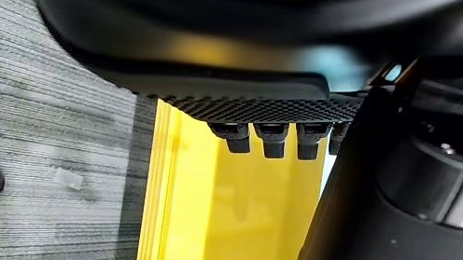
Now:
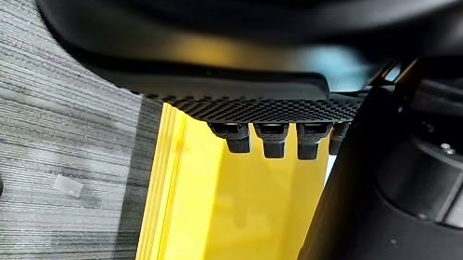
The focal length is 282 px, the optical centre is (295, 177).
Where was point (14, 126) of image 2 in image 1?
[12, 120]
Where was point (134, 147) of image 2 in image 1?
[132, 139]
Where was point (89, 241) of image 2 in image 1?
[92, 233]
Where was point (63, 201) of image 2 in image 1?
[64, 194]
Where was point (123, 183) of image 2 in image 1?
[123, 174]
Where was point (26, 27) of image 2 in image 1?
[18, 20]
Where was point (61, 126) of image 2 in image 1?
[58, 119]
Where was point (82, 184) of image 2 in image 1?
[82, 176]
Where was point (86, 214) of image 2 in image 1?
[88, 207]
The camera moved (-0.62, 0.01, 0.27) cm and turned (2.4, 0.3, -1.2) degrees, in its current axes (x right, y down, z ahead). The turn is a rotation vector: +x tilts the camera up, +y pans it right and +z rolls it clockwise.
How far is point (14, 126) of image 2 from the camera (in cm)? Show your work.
Match in image 1: (12, 120)
Lens distortion: small
With the camera's turn undone = (12, 120) rotated by (-2.4, -0.3, 1.2) degrees = (12, 126)
Disparity in x = 12 − 14 = -2 px, too small to triangulate
Depth ≈ 46.1 cm
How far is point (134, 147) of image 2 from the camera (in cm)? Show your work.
Match in image 1: (132, 139)
Lens distortion: small
With the camera's turn undone = (132, 139) rotated by (-2.4, -0.3, 1.2) degrees = (132, 147)
Disparity in x = 132 − 134 = -2 px, too small to triangulate
Depth ≈ 61.6 cm
